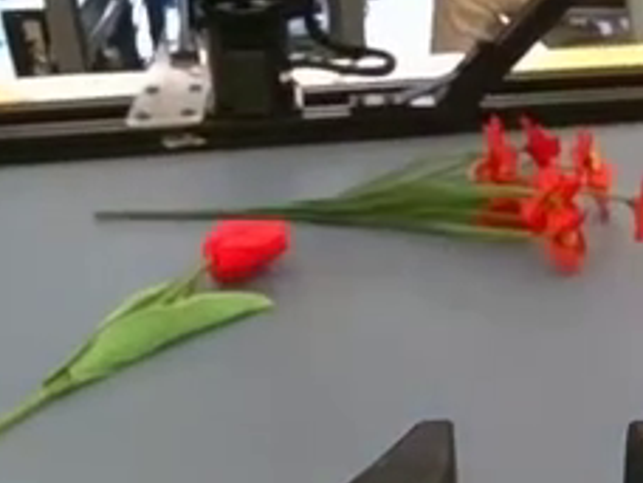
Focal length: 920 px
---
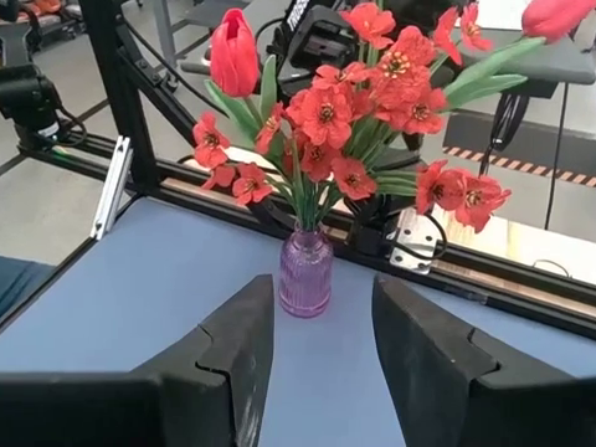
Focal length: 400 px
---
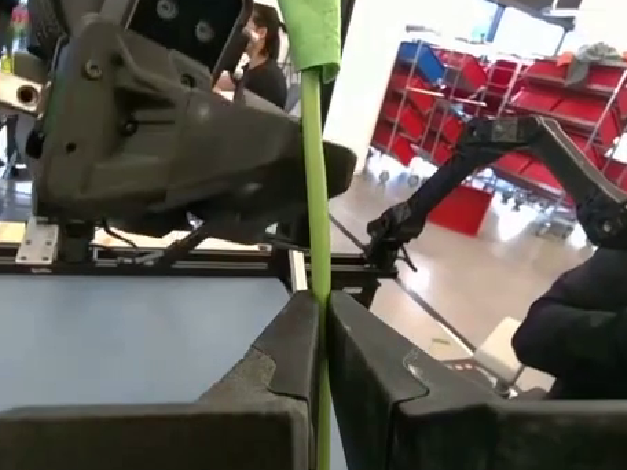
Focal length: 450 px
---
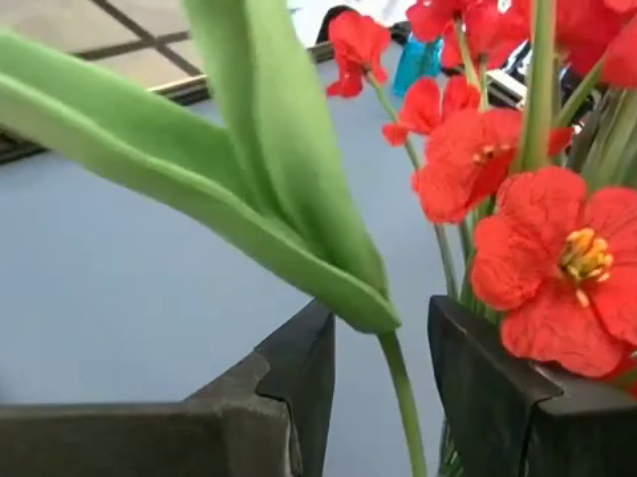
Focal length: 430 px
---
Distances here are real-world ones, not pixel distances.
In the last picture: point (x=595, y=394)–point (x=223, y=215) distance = 6.4 centimetres
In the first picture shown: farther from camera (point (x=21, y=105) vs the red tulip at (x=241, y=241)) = point (x=21, y=105)
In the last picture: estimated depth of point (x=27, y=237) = 36.0 centimetres
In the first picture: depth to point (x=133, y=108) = 66.2 centimetres
